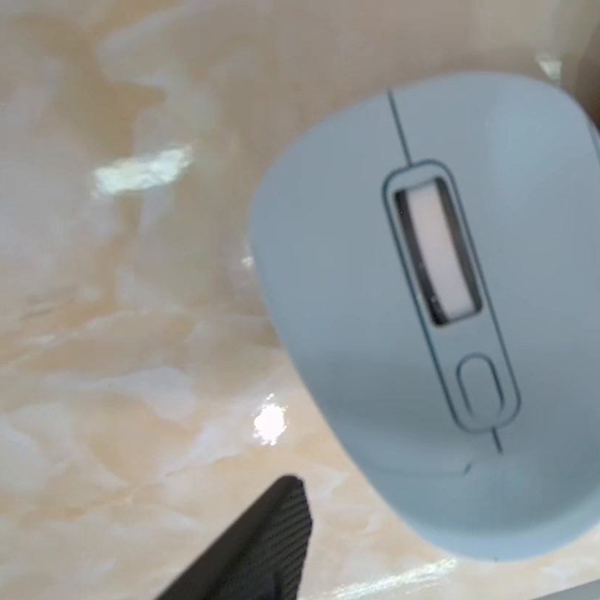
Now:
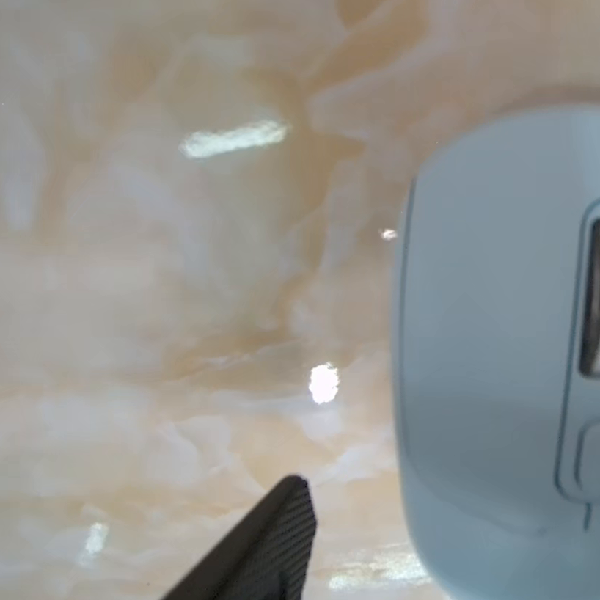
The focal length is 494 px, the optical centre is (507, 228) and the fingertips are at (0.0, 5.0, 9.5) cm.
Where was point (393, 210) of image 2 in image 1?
[207, 163]
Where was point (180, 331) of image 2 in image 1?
out of view
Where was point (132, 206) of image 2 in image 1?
out of view
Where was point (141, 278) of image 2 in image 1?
out of view
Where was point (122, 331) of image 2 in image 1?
out of view
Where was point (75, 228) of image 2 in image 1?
out of view
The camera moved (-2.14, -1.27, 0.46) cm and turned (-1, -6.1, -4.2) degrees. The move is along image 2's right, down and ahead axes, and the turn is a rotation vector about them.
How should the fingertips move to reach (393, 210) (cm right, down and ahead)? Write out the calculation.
Same point in image 1: (207, 163)
Lens distortion: small
Corrected for the turn = (207, 163) rotated by (1, 6.1, 4.2) degrees = (280, 139)
Shift in x = 280 - 393 = -113 px
Pixels from centre = 280 - 507 = -227 px
Depth = (focal length · move right - pixels from centre · move ahead) / shift = (494 · (-2.14) - (-227) · 0.46) / (-113) = (-1057.16 - (-104.42)) / (-113) = -952.74 / (-113) = 8.4 cm
Right of the camera = (x - centre x) · depth / focal length = (393 - 507) · 8.4 / 494 = -1.9 cm
Down from the camera = (y - centre y) · depth / focal length = (210 - 228) · 8.4 / 494 = -0.3 cm
From the fingertips = (right, down, depth) - fingertips = (-1.9, -0.3, 8.4) - (0.0, 5.0, 9.5) = (-1.9, -5.3, -1.1) cm
Between the fingers? no
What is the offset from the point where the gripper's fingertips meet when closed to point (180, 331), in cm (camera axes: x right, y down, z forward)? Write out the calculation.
Same point in image 1: out of view, so can't triangulate
Depth by eye ≈ 9.6 cm
Right of the camera = (x - centre x) · depth / focal length = (180 - 507) · 9.6 / 494 = -6.4 cm
Down from the camera = (y - centre y) · depth / focal length = (331 - 228) · 9.6 / 494 = 2.0 cm
From the fingertips = (right, down, depth) - fingertips = (-6.4, 2.0, 9.6) - (0.0, 5.0, 9.5) = (-6.4, -3.0, 0.1) cm
Between the fingers? no
